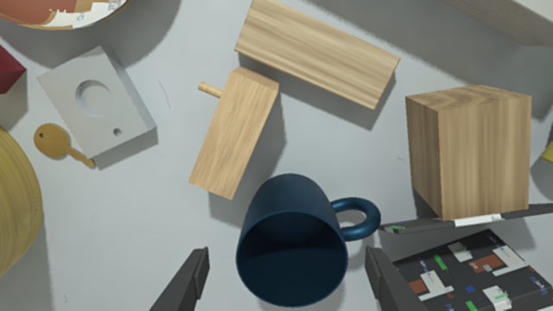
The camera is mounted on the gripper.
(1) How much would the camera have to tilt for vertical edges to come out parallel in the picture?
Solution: 73 degrees
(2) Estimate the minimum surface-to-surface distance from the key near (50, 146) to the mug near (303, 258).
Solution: 5.0 in
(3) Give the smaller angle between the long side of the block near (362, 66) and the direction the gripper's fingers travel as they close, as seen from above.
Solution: 24 degrees
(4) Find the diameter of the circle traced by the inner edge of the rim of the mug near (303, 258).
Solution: 2.7 in
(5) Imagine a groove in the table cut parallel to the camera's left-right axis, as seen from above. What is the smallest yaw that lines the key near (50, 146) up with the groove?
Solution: 35 degrees
